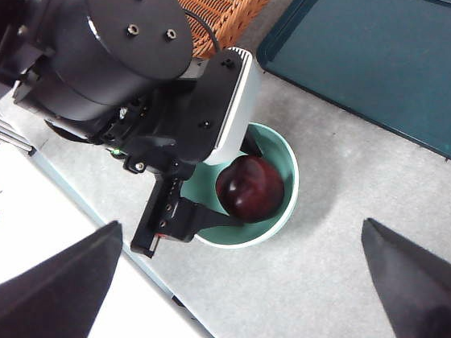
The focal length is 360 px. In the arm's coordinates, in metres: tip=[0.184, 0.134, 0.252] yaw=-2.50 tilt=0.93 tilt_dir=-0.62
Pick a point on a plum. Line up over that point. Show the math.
Plum: at (250, 188)
Going straight down, the gripper lands at: (341, 299)
Gap right in the image ≈ -0.059 m
Gap up in the image ≈ 0.084 m
Image right, in the arm's axes = (cos(yaw), sin(yaw)) = (cos(-2.50), sin(-2.50)) = (-0.801, -0.598)
Image up, in the arm's axes = (-sin(yaw), cos(yaw)) = (0.598, -0.801)
Move = gap right × image right + gap up × image up = -0.059 × (-0.801, -0.598) + 0.084 × (0.598, -0.801) = (0.097, -0.032) m
New position = tip + move = (0.184, 0.134) + (0.097, -0.032) = (0.281, 0.102) m
Distance to move = √(0.097² + (-0.032)²) = 0.102 m
Lined up before the move (within 0.02 m)? 0.102 ≥ 0.02, so no
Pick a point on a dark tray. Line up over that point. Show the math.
Dark tray: at (381, 56)
Going straight down, the gripper lands at: (341, 299)
Gap right in the image ≈ 0.071 m
Gap up in the image ≈ 0.234 m
Image right, in the arm's axes = (cos(yaw), sin(yaw)) = (cos(-2.50), sin(-2.50)) = (-0.801, -0.598)
Image up, in the arm's axes = (-sin(yaw), cos(yaw)) = (0.598, -0.801)
Move = gap right × image right + gap up × image up = 0.071 × (-0.801, -0.598) + 0.234 × (0.598, -0.801) = (0.083, -0.230) m
New position = tip + move = (0.184, 0.134) + (0.083, -0.230) = (0.267, -0.096) m
Distance to move = √(0.083² + (-0.230)²) = 0.245 m
Lined up before the move (within 0.02 m)? 0.245 ≥ 0.02, so no
